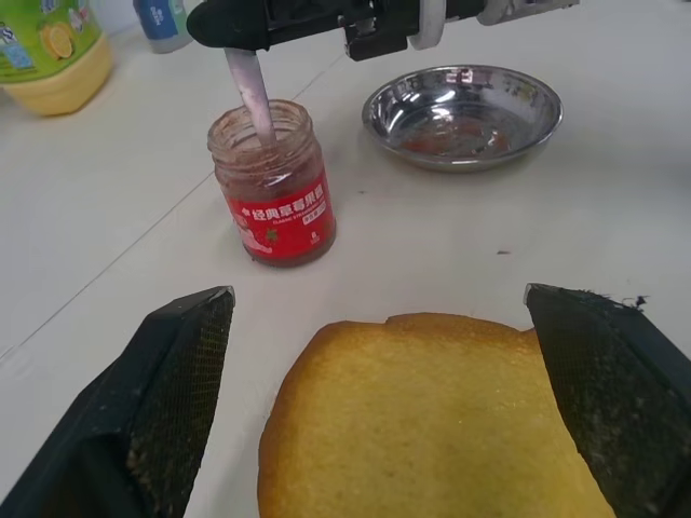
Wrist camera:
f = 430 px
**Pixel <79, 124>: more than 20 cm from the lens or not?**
yep

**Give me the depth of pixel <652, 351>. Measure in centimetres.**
6.4 cm, roughly.

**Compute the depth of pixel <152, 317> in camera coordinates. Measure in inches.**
3.0 in from the camera.

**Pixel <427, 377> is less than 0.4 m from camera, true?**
yep

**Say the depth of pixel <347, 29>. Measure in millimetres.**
It's 201 mm away.

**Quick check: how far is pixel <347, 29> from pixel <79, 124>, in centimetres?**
It's about 37.2 cm.

